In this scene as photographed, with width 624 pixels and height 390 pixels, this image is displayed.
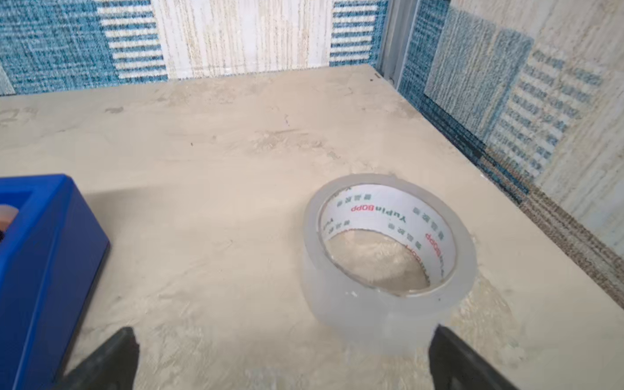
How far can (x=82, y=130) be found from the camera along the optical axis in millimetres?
313

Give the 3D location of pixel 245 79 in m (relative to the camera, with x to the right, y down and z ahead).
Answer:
(-0.099, -0.159, 0.424)

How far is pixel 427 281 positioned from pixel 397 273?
2.0cm

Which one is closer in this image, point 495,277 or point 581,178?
point 495,277

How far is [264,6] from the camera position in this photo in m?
0.413

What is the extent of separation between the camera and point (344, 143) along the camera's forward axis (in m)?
0.326

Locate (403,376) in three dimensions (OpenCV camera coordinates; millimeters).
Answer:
(49, 92, 174)

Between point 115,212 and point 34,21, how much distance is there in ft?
1.035

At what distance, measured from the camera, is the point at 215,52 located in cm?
43.1

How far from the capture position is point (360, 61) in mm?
500

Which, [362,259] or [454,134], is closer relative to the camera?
[362,259]

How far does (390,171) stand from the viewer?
29.8 cm

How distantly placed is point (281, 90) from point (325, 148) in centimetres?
13.7

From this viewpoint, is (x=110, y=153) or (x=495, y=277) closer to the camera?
(x=495, y=277)

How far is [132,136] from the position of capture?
0.311 meters

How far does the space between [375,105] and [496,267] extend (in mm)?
227

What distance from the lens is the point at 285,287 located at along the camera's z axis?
204 mm

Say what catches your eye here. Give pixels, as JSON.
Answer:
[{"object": "clear tape roll", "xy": [387, 255]}]
